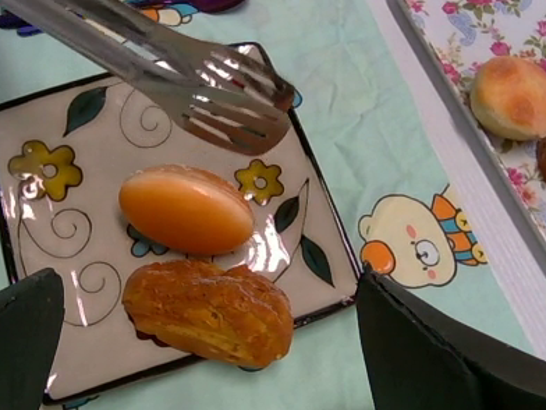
Would you say the flowered plate at pixel (10, 159) or the spot at (506, 353) is farther from the camera? Return JSON. Answer: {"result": "flowered plate at pixel (10, 159)"}
What is the distance between the camera and the crusty roll at pixel (211, 313), in centimetres? A rough figure will do. Return JSON. Answer: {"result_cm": 31}
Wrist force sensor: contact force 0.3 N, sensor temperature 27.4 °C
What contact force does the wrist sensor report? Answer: The wrist sensor reports a contact force of 0.3 N.
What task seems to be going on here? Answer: Bread-like items seem to be getting picked up from or placed on a plate with metal tongs.
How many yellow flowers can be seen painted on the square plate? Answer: Two yellow flowers
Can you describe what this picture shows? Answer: Metal tongs hover over a square decorated plate holding a smooth orange-brown bun and a rough browned roll, on a pale green cloth with cartoon animals, with a floral tray at the right.
